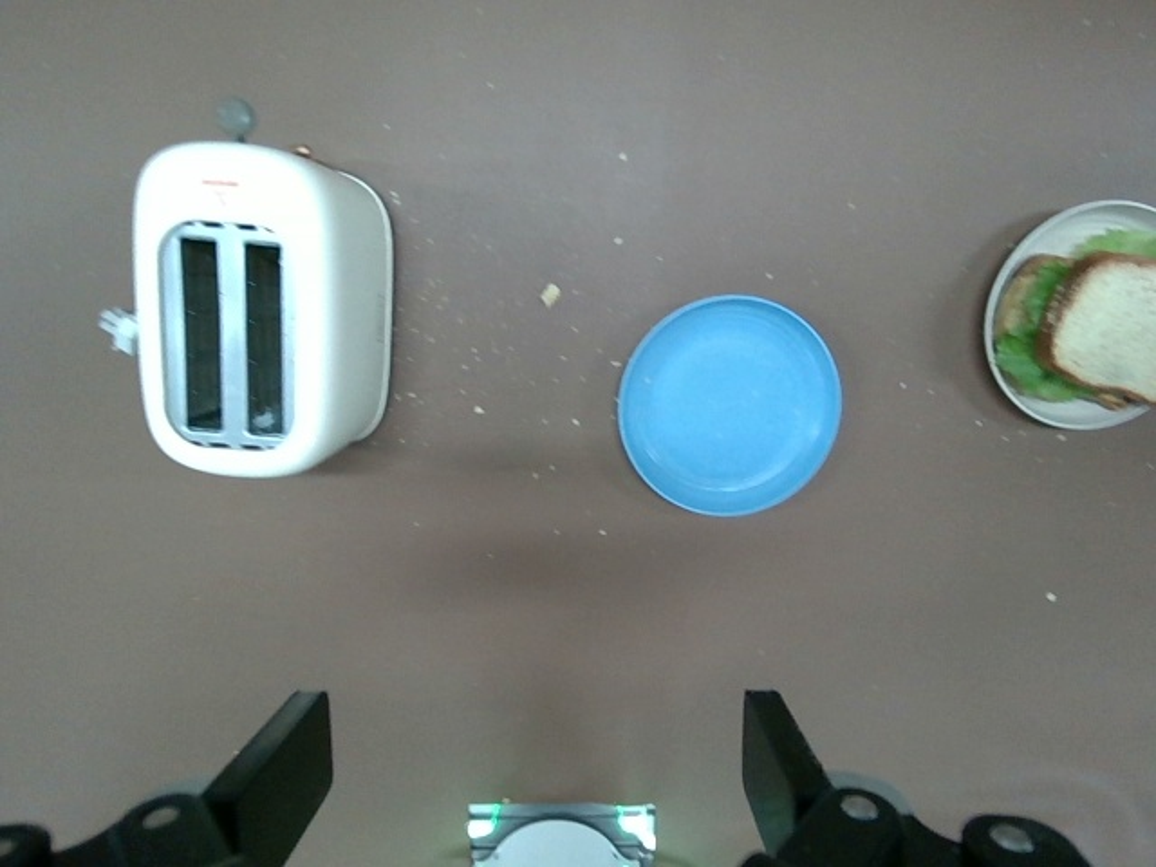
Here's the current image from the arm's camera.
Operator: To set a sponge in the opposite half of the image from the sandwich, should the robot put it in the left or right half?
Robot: Left.
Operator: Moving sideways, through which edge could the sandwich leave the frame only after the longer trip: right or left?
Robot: Left.
